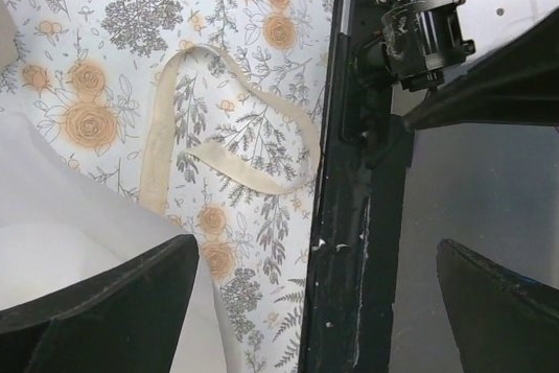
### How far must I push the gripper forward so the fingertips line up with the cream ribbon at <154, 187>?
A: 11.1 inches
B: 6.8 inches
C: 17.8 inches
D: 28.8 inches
B

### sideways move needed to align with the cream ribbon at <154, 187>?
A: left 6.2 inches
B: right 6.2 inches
A

